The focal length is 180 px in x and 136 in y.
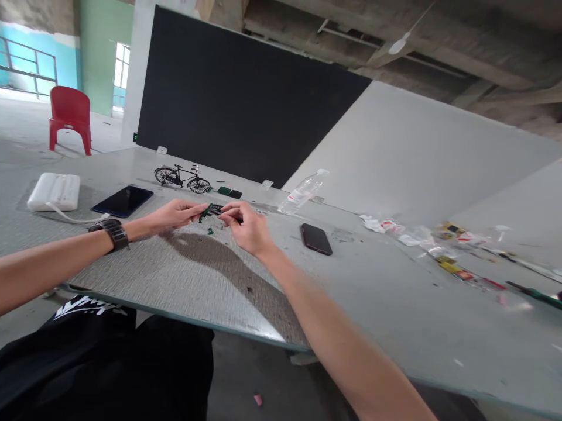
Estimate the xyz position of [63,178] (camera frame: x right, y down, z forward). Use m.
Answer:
(-0.456, -0.092, 0.259)

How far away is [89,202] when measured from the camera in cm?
27.2

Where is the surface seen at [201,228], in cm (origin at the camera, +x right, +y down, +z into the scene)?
(-17.7, 5.8, 39.1)

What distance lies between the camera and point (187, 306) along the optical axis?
0.751 feet

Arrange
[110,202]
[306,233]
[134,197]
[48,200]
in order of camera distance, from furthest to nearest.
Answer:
[306,233], [134,197], [110,202], [48,200]

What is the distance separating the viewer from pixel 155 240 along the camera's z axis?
11.40 inches

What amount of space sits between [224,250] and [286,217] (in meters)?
0.357

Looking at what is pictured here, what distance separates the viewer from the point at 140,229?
239mm

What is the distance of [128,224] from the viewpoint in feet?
0.743

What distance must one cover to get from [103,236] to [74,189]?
219mm

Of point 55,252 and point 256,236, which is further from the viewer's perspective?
point 256,236

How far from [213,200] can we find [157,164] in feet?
1.112

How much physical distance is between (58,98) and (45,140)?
0.717 m

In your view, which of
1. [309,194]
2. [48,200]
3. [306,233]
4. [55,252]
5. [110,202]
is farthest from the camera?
[309,194]

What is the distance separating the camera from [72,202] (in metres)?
0.236

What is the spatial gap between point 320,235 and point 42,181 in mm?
737

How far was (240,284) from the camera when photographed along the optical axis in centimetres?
31.5

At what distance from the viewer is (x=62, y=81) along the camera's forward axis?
92.87 inches

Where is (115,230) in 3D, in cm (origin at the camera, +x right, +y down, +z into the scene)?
(-23.8, 4.1, 20.8)

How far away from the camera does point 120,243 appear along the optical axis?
218 millimetres

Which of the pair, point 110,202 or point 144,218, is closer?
point 144,218

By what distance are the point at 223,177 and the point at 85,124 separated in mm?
2285

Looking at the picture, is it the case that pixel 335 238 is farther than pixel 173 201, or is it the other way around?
pixel 335 238
